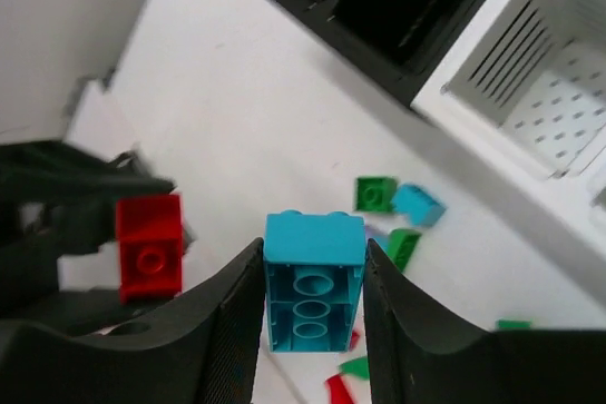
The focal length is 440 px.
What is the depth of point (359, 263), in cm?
13.3
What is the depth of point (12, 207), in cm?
24.5
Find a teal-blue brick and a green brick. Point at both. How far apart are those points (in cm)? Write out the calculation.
Teal-blue brick: pixel (315, 254), depth ≈ 13.2 cm
Green brick: pixel (374, 190), depth ≈ 38.0 cm
Gap in the image plane ≈ 4.7 cm
Depth gap = 38.0 - 13.2 = 24.8 cm
Total distance = √(gap in the image plane² + depth gap²) = √(4.7² + 24.8²) = 25.2 cm
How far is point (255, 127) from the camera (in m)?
0.503
